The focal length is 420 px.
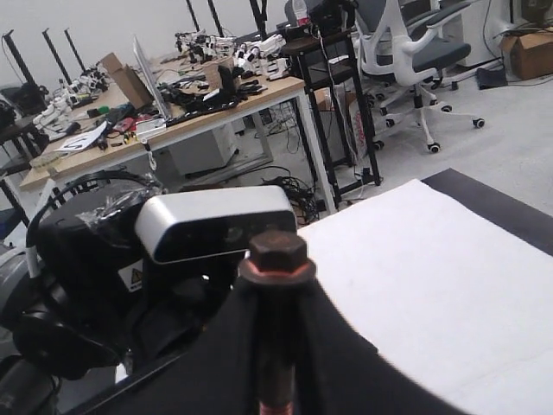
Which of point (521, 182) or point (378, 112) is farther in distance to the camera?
point (378, 112)

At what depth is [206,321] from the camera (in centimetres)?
19.6

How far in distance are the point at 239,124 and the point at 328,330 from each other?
11.419 feet

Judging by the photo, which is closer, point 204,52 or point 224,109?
point 224,109

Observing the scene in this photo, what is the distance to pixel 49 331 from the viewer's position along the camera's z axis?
0.792 feet

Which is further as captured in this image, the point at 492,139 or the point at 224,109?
the point at 492,139

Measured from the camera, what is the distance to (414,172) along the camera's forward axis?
2.25 m

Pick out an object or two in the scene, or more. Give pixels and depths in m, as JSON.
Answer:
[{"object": "copper-coloured bolt", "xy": [275, 256], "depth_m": 0.103}]

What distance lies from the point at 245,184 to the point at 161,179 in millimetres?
785

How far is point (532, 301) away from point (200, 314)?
1.520 ft

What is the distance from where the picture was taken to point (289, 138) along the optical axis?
317.7cm

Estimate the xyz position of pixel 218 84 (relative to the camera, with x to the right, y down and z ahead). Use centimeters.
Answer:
(-27.2, -47.6, 194.7)

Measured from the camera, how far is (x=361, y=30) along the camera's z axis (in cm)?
236.2

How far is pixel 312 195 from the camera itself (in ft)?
7.15

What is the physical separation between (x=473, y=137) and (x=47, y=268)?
250.3cm

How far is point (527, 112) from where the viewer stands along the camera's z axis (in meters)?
2.46

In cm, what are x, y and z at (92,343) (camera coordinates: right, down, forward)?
(-10.5, 8.8, 24.1)

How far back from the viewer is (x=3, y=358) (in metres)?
0.43
